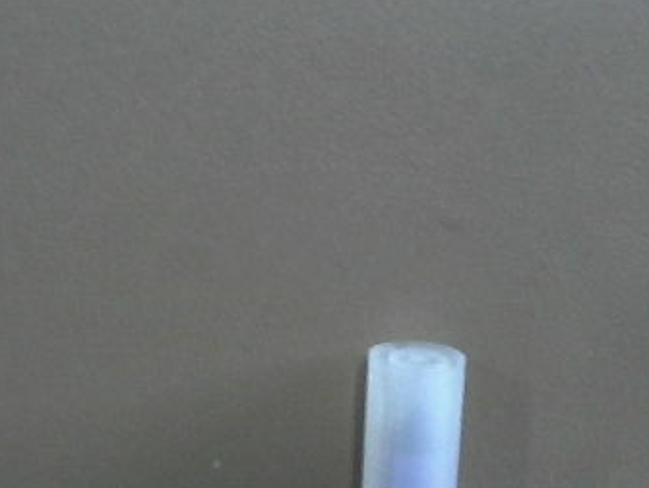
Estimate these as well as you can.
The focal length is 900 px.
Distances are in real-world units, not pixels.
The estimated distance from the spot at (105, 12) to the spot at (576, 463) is 10.9 cm.
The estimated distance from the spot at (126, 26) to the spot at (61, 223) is 3.4 cm.
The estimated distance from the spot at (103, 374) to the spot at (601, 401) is 8.4 cm.
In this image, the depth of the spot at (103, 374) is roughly 15.1 cm.
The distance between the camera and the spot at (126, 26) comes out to 14.1 cm.
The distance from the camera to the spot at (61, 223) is 14.6 cm.
